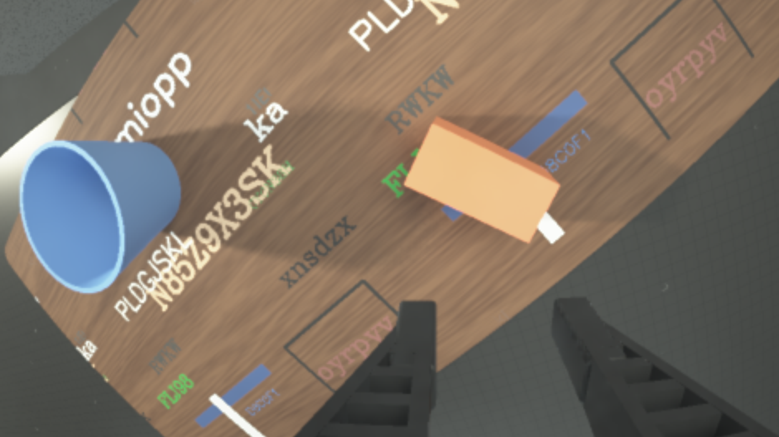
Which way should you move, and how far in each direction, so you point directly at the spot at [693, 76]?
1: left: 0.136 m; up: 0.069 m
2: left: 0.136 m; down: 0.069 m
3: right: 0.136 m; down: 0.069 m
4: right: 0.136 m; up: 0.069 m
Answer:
4: right: 0.136 m; up: 0.069 m
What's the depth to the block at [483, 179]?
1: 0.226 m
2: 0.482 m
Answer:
1: 0.226 m
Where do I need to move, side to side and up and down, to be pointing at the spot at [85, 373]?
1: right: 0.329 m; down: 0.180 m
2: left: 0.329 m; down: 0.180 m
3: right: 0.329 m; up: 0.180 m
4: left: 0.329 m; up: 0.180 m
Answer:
2: left: 0.329 m; down: 0.180 m
